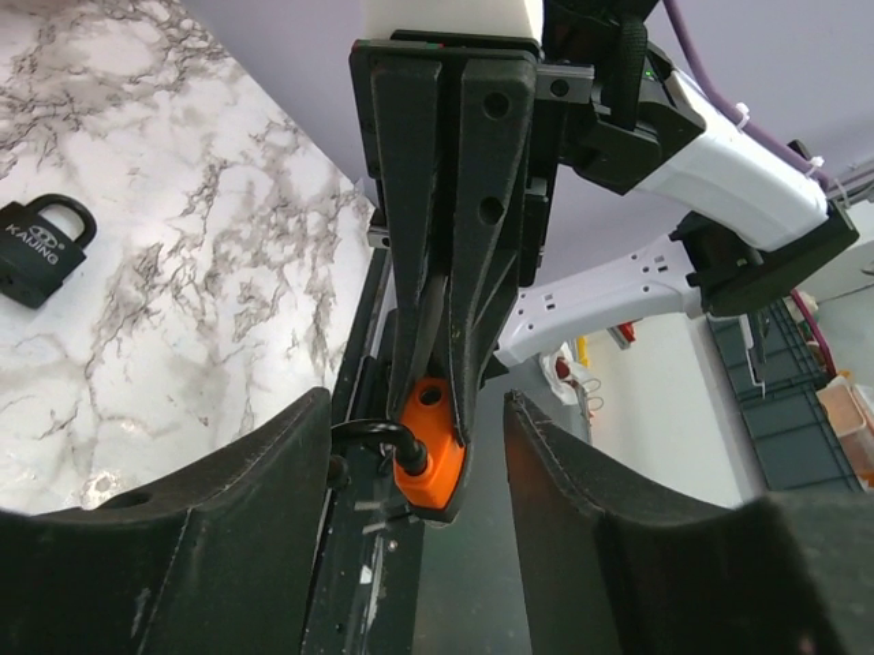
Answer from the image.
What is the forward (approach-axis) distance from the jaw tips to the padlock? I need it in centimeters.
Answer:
17.0 cm forward.
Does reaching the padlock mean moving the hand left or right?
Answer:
That's left.
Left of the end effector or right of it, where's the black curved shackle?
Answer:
Should be left.
